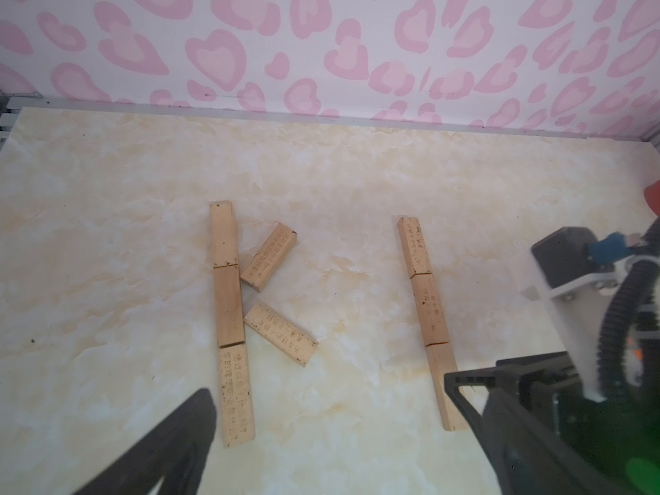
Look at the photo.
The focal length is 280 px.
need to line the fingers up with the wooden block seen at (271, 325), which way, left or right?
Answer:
left
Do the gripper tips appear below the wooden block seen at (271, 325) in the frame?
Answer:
yes
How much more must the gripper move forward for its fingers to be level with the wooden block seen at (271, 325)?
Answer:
about 15.0 centimetres
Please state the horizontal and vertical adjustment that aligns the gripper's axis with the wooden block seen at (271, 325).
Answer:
left: 7.7 centimetres; down: 10.2 centimetres
